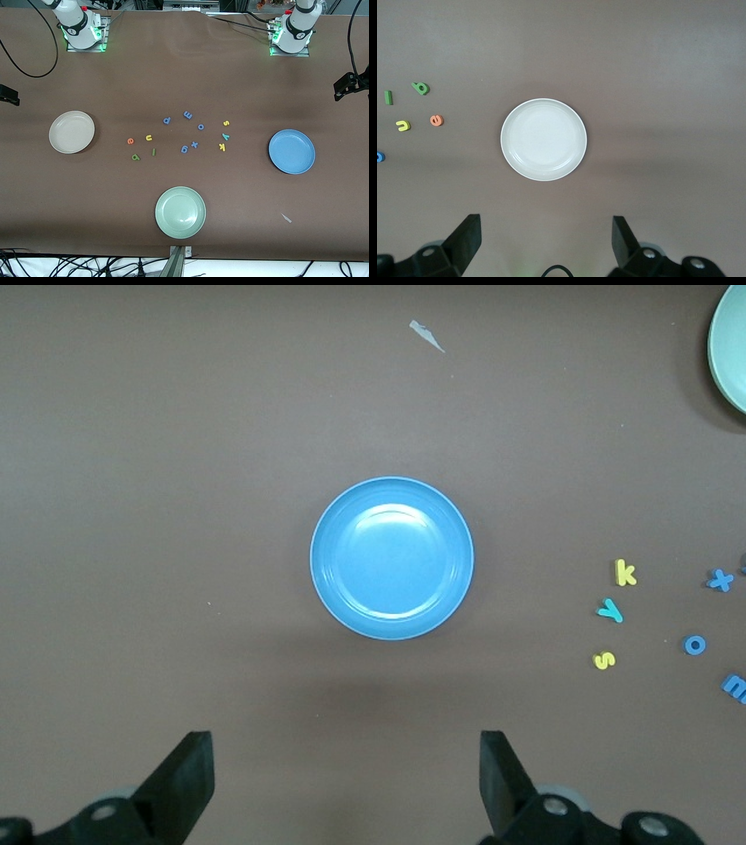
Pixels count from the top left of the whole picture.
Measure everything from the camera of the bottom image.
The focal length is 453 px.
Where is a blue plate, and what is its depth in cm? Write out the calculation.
Location: (393, 557)
Edges: (309, 558), (474, 558)
Apparent size = 474 - 309 = 165 px
Physical size: about 19.7 cm
Depth = focal length * physical size / apparent size = 453 * 19.7 / 165 = 54.1 cm
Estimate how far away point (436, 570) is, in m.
0.563
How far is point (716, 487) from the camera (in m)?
0.551
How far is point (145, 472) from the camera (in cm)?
56.7
